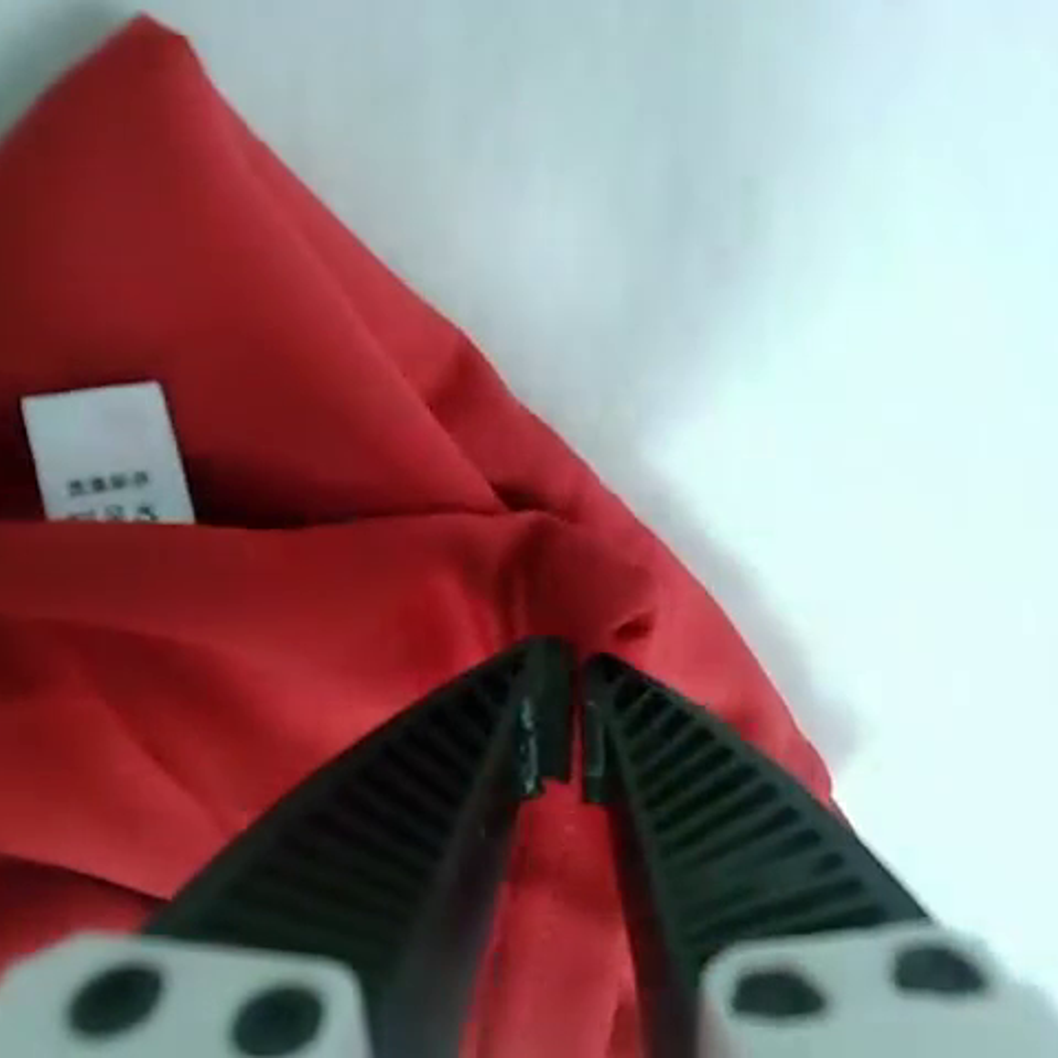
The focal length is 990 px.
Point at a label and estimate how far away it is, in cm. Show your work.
Pixel: (109, 455)
Edge pixels: (99, 389), (115, 518)
Size in pixels = sqrt((115 - 99)^2 + (518 - 389)^2) = 130 px
Actual size: about 1.7 cm
Distance = focal length * actual size / size in pixels = 990 * 1.7 / 130 = 12.9 cm
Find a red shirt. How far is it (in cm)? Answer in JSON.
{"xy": [223, 616], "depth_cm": 13.2}
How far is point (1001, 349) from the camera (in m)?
0.141
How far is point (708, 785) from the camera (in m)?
0.103
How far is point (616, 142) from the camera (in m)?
0.130
